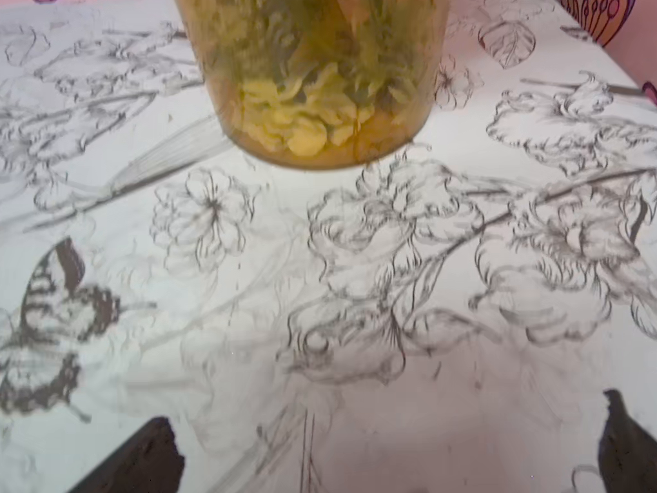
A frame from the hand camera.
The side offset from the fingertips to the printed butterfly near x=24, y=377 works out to 146 mm left.
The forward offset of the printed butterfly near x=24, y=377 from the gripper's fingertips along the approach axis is 60 mm.
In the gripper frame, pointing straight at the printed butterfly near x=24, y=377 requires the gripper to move down.
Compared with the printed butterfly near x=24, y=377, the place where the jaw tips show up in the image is lower.
